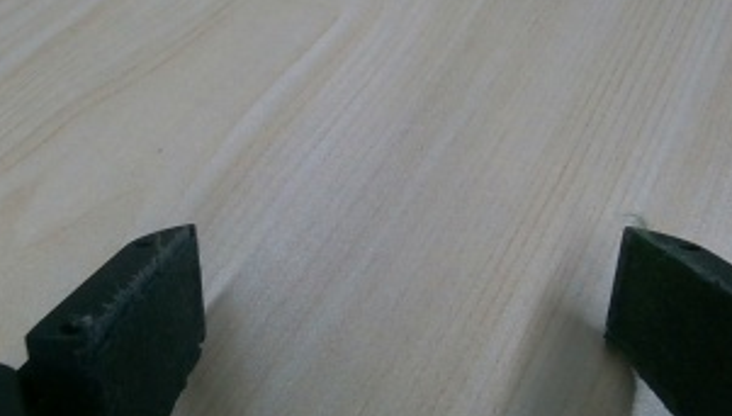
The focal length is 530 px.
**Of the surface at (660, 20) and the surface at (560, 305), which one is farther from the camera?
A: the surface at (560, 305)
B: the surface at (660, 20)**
B: the surface at (660, 20)

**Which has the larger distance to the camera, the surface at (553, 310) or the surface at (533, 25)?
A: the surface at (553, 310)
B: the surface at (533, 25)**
B: the surface at (533, 25)

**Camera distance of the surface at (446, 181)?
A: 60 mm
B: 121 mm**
B: 121 mm

